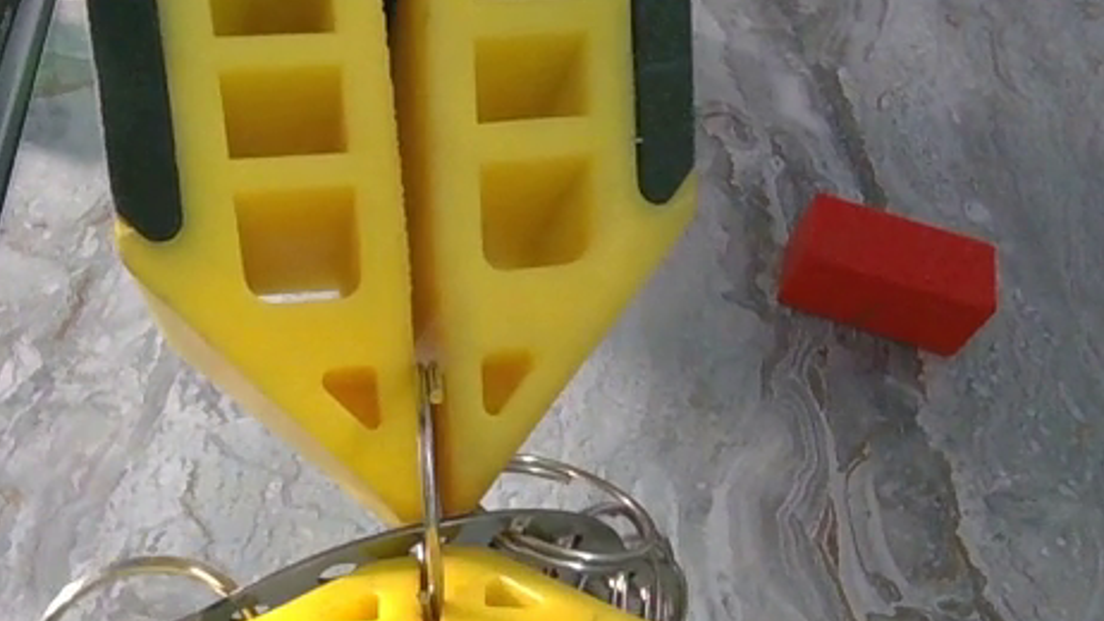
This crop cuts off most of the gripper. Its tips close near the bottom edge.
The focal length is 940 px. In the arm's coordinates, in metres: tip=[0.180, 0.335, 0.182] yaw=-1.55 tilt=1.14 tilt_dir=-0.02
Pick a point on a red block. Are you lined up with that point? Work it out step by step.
Red block: pixel (880, 273)
Going straight down, the gripper lands at: (429, 604)
Error right in the image: about 0.159 m
Error up in the image: about 0.152 m
Image right, in the arm's axes = (cos(yaw), sin(yaw)) = (cos(-1.55), sin(-1.55)) = (0.021, -1.000)
Image up, in the arm's axes = (-sin(yaw), cos(yaw)) = (1.000, 0.021)
Move = error right * image right + error up * image up = 0.159 * (0.021, -1.000) + 0.152 * (1.000, 0.021) = (0.155, -0.156) m
New position = tip + move = (0.180, 0.335) + (0.155, -0.156) = (0.335, 0.179) m
Distance to move = sqrt(0.155^2 + (-0.156)^2) = 0.220 m
Lined up (within 0.02 m)? 0.220 >= 0.02, so no
